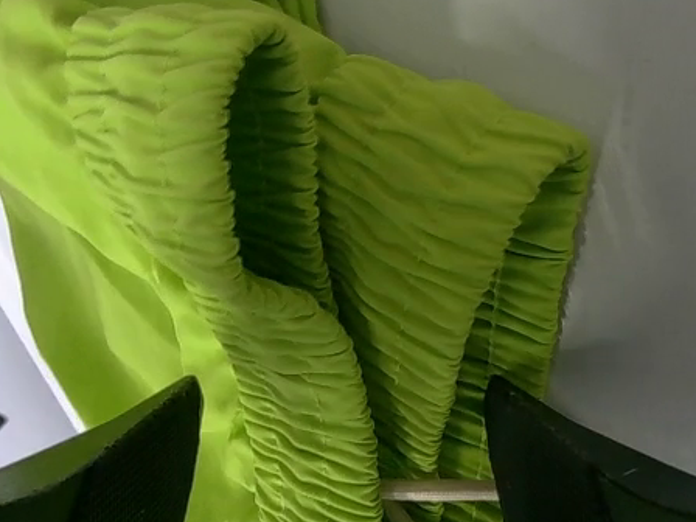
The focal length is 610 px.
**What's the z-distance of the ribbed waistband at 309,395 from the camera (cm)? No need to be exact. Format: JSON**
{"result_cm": 14}

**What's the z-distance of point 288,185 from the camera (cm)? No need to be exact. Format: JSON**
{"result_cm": 13}

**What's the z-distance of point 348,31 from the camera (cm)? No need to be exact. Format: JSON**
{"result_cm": 16}

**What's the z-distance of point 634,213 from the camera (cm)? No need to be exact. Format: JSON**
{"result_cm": 13}

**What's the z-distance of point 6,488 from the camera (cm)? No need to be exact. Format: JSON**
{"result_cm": 8}

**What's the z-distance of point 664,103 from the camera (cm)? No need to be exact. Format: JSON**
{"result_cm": 11}

